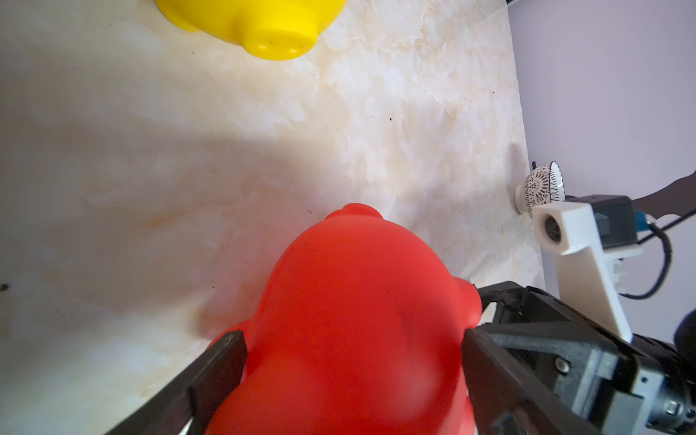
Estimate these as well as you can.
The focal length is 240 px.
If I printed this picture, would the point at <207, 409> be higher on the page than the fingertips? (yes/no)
No.
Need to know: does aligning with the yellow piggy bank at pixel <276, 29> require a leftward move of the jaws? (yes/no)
Yes.
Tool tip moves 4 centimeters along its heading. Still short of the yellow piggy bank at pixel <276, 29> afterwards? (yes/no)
Yes.
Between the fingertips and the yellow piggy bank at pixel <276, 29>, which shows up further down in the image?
The fingertips.
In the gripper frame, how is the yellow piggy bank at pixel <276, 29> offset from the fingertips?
Left by 3.1 centimeters, up by 10.5 centimeters, forward by 6.1 centimeters.
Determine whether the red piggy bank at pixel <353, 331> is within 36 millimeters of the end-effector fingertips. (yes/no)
Yes.
